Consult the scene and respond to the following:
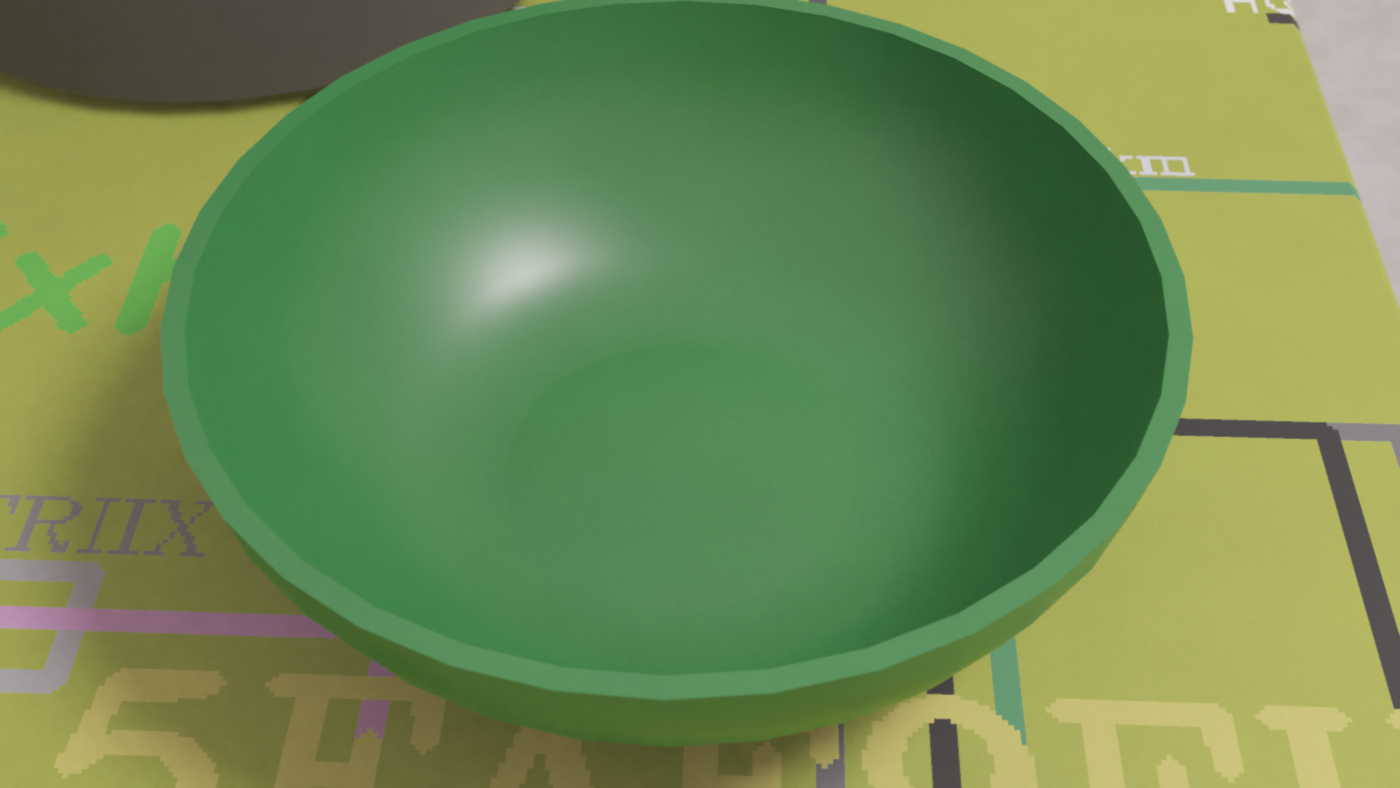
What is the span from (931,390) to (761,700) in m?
0.089

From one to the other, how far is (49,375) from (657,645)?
11.1cm

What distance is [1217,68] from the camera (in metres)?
0.326

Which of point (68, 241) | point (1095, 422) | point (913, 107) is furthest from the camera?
point (68, 241)

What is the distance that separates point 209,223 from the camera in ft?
0.750

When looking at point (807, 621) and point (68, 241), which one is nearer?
point (807, 621)

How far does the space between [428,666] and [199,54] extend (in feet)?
0.534

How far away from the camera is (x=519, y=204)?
27.1cm

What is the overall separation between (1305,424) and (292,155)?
15.7 cm

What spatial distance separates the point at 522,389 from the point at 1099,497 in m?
0.092

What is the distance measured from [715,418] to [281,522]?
0.070m

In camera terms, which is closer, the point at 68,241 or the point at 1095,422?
the point at 1095,422

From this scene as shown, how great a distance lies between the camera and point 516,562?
0.779 ft

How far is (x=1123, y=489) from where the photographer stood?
19.6 centimetres

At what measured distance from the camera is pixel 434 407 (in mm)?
255

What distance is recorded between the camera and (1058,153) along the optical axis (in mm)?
245

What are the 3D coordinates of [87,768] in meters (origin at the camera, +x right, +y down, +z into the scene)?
(-0.079, 0.048, 0.220)

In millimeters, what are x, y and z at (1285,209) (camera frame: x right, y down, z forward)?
(102, -32, 297)

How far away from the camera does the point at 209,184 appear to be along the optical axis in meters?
0.301

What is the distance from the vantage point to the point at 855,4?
34.1cm

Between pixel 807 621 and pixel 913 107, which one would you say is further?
pixel 913 107

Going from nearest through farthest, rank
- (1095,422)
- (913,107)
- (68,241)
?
(1095,422), (913,107), (68,241)

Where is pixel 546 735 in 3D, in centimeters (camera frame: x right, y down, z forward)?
(-2.0, 4.5, 22.3)
